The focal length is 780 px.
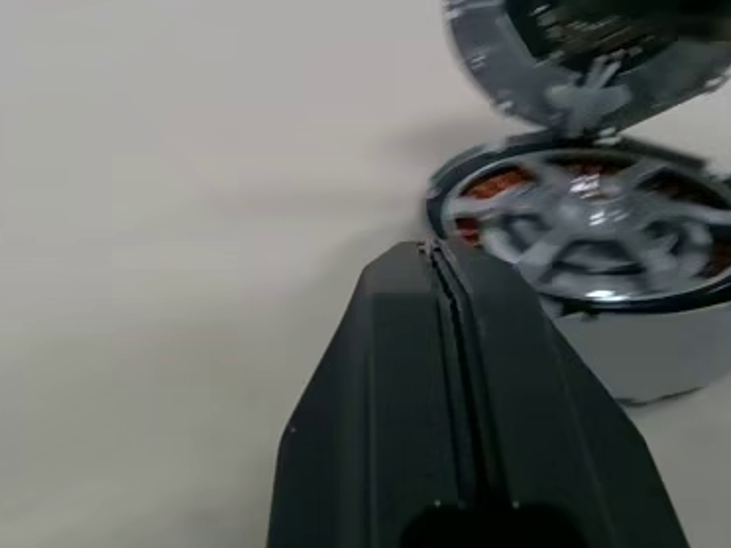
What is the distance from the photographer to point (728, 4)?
13.5 centimetres

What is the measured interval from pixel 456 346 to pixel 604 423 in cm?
1.4

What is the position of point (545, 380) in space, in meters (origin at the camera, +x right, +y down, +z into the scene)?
(0.015, 0.009, 0.068)

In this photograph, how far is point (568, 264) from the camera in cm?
18.5

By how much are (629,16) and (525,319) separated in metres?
0.105

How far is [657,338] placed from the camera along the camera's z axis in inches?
6.59

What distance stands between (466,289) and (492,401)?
0.015m

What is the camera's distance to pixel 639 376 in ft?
0.569

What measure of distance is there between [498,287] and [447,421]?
1.8 cm

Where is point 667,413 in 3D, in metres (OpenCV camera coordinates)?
(0.069, 0.032, 0.181)

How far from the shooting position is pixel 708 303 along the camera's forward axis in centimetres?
16.7

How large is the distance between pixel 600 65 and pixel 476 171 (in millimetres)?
45

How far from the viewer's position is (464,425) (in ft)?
0.214

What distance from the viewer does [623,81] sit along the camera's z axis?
0.211 metres

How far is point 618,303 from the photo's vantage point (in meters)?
0.170

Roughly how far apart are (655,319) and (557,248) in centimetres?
3.3

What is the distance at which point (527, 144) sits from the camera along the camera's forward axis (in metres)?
0.221

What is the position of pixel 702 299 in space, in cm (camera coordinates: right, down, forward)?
(7.2, 0.5, 16.8)
